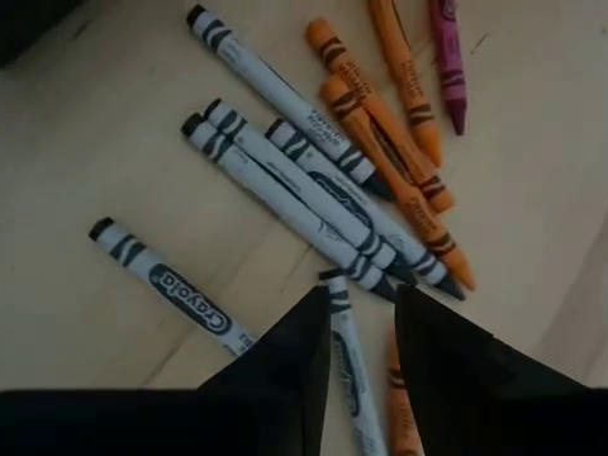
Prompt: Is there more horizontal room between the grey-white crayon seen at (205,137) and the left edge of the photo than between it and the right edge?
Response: no

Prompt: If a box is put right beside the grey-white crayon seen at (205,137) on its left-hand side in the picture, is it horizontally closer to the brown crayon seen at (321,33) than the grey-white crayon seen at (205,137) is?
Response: no

